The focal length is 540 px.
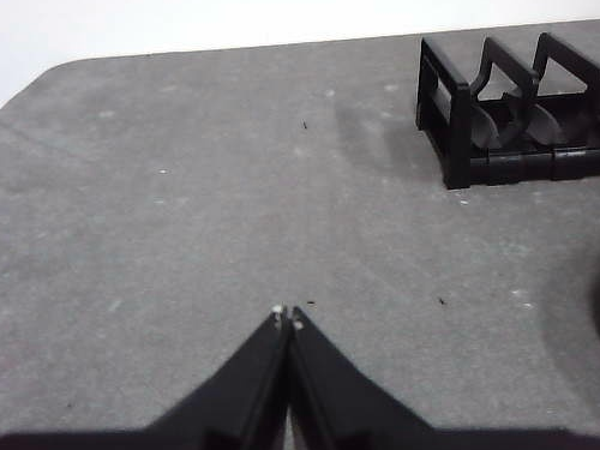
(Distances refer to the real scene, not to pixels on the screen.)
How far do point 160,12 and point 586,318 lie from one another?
63.6cm

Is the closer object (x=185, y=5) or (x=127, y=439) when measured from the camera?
(x=127, y=439)

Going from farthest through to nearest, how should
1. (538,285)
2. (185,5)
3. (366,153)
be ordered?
(185,5) → (366,153) → (538,285)

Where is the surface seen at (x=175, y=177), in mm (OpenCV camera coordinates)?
(-102, -39, 443)

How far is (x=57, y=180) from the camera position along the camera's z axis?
0.453 meters

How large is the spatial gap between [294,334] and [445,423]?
6.08 inches

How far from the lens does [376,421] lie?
0.265ft

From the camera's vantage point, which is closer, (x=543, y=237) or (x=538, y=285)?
(x=538, y=285)

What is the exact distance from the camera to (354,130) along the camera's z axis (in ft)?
1.631

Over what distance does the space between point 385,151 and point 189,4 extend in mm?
408

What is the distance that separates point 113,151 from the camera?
0.492 m

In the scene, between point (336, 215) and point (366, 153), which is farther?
point (366, 153)

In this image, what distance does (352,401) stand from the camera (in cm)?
8.7

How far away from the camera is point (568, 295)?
30.1cm

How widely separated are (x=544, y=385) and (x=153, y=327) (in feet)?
0.650

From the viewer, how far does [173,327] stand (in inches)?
11.77

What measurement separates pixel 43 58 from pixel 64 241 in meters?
0.478

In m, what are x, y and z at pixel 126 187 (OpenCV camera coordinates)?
(-0.139, -0.030, 0.433)

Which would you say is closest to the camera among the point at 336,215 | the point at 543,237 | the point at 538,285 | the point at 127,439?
the point at 127,439

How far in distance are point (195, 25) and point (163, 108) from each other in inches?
8.38

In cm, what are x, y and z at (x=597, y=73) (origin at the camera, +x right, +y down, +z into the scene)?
(23.3, -11.9, 43.3)

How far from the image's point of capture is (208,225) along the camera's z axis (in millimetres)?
381

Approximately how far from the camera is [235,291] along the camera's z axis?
0.320 metres
